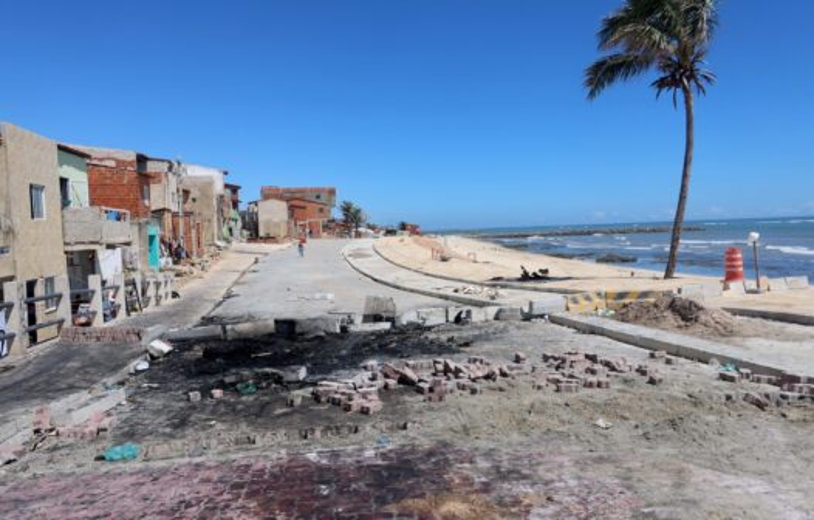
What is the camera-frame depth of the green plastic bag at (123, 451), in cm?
609.0
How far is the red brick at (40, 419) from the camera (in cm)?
704.9
